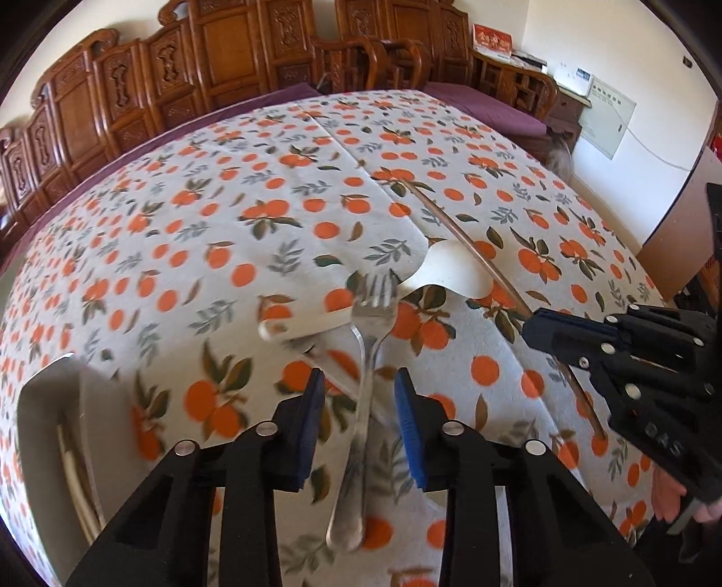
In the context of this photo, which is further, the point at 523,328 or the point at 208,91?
the point at 208,91

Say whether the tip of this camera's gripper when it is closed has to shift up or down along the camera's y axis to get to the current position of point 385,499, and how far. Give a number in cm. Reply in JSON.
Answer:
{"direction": "down", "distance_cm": 6.8}

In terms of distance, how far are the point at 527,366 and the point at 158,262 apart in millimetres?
318

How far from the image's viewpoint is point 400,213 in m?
0.237

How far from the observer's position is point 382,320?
0.161 metres

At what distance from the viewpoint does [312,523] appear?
0.375ft

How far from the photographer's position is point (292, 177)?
0.269 m

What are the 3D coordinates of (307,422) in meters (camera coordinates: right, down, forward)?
(-0.018, 0.040, 0.088)

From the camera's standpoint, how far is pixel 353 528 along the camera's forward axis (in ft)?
0.361

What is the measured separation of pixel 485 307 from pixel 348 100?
19.18 inches

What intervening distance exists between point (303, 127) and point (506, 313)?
376 millimetres

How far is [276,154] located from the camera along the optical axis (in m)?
0.300

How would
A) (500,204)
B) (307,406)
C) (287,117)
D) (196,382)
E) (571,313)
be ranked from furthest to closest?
1. (287,117)
2. (500,204)
3. (571,313)
4. (196,382)
5. (307,406)

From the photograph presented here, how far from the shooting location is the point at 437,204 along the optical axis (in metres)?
0.247

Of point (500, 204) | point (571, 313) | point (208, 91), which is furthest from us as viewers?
point (208, 91)

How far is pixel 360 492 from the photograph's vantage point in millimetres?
121

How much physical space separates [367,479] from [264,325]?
0.114m

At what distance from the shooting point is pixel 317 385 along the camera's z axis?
0.109m

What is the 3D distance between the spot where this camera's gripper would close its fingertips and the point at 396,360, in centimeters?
4.2

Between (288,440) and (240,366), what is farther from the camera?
(240,366)

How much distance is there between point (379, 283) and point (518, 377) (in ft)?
0.375

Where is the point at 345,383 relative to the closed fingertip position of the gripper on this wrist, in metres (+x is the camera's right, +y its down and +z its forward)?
(-0.008, 0.010, 0.027)

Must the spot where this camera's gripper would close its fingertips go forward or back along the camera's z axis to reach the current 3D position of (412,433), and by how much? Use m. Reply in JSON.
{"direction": "back", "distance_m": 0.045}

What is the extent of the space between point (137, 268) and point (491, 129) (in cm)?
56.5

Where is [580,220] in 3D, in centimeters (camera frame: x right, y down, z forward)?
(28.0, -11.1, 25.9)

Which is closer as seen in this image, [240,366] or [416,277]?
[240,366]

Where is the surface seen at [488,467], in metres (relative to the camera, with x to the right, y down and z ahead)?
(0.035, 0.043, 0.060)
